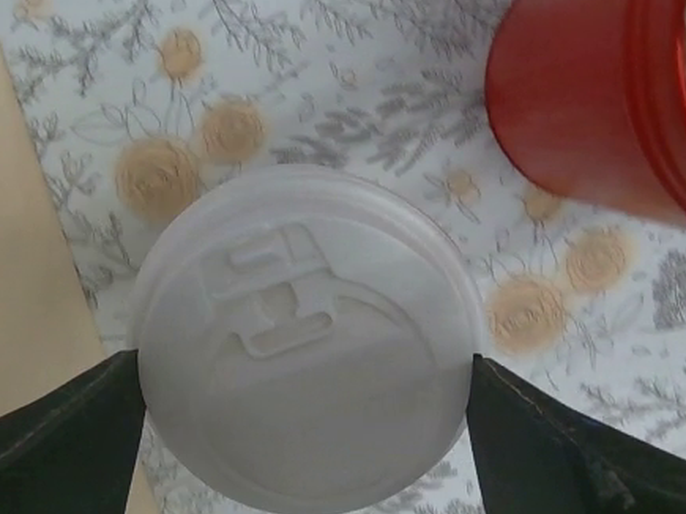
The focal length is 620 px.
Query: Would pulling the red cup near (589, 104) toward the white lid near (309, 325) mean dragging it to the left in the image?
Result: Yes
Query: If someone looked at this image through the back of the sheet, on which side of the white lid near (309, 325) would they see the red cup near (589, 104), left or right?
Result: Left
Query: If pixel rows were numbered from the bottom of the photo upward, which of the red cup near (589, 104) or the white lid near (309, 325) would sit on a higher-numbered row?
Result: The red cup
